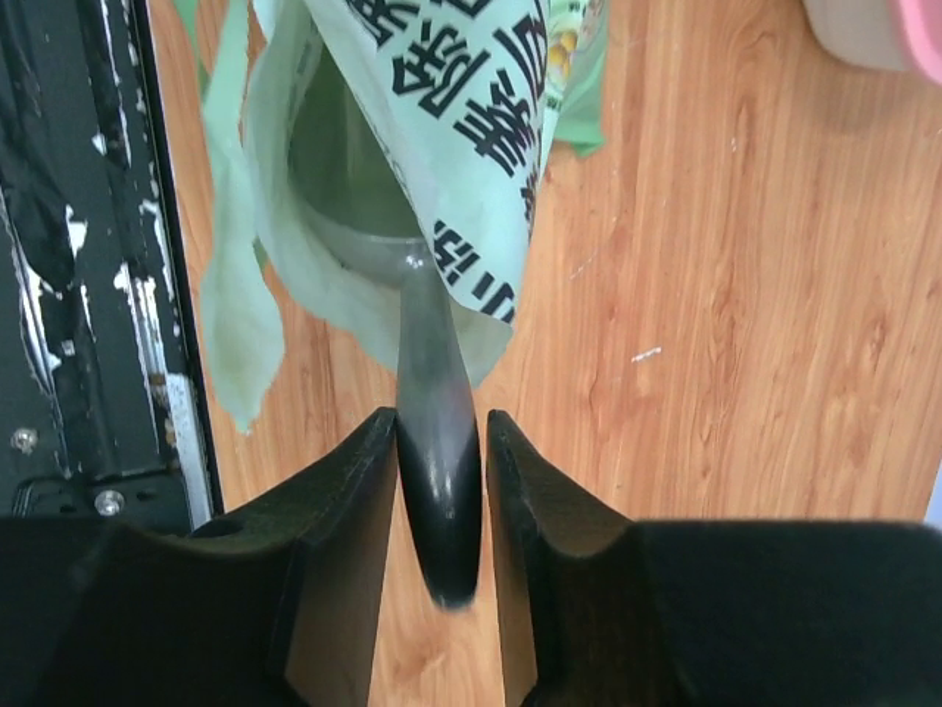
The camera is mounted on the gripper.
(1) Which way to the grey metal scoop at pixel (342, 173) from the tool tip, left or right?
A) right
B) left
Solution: B) left
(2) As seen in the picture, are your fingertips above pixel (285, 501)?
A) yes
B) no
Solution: A) yes
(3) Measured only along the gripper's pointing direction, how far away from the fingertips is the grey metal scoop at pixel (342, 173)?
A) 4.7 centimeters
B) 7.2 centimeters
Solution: B) 7.2 centimeters
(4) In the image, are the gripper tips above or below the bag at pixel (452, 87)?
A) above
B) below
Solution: B) below
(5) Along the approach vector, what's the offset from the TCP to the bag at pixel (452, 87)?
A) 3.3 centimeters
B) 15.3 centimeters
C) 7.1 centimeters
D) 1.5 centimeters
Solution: C) 7.1 centimeters
